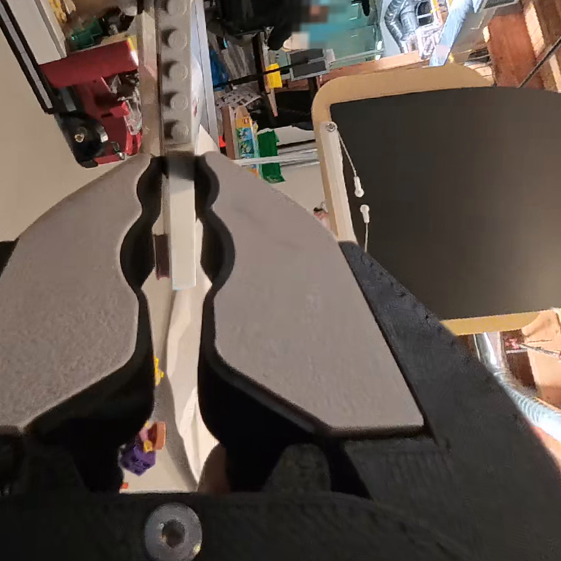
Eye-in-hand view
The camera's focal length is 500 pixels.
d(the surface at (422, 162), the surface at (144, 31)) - 58.1 centimetres.
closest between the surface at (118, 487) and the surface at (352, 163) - The surface at (118, 487).
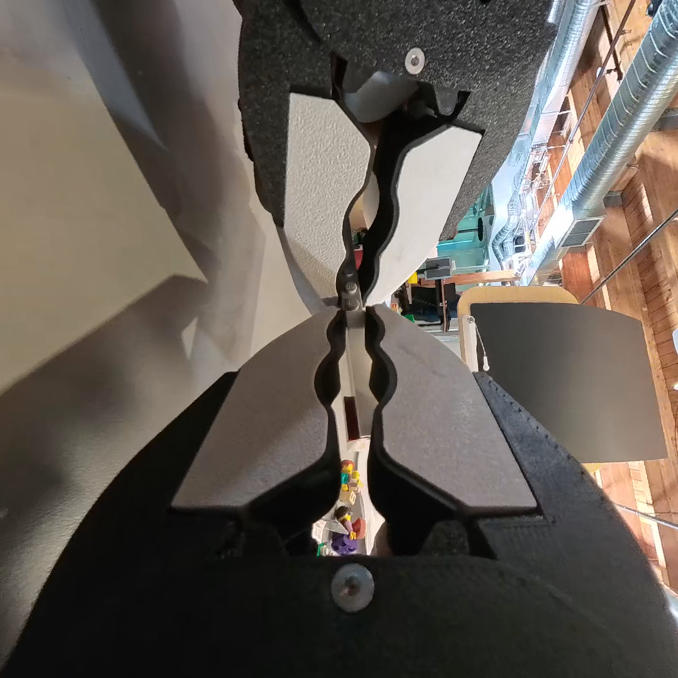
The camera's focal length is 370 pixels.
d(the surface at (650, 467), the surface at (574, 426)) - 443.7 centimetres.
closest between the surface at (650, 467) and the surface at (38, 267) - The surface at (38, 267).
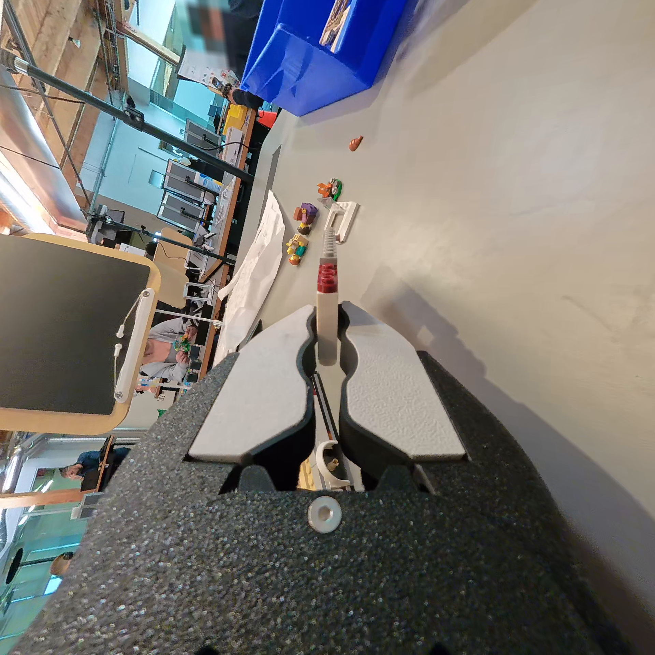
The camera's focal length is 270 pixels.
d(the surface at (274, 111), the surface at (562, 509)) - 417.8 centimetres.
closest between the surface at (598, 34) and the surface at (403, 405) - The surface at (403, 405).
